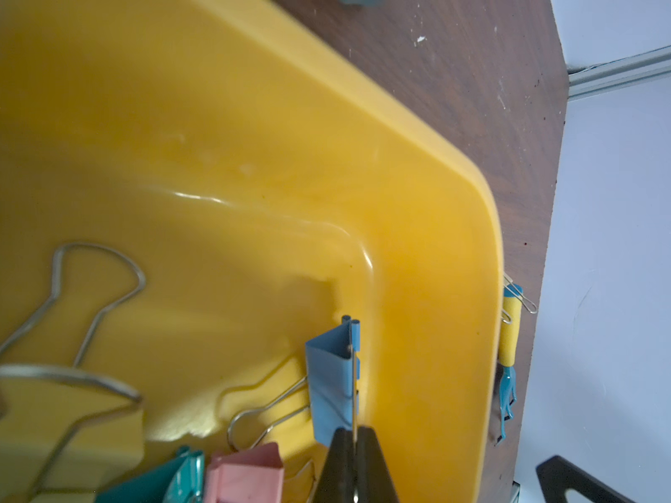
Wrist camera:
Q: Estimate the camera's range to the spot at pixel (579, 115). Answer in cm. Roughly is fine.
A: Somewhere near 47 centimeters.
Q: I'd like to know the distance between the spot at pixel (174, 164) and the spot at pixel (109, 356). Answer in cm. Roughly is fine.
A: About 5 centimeters, straight-line.
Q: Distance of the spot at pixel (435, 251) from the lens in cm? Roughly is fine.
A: About 12 centimeters from the camera.
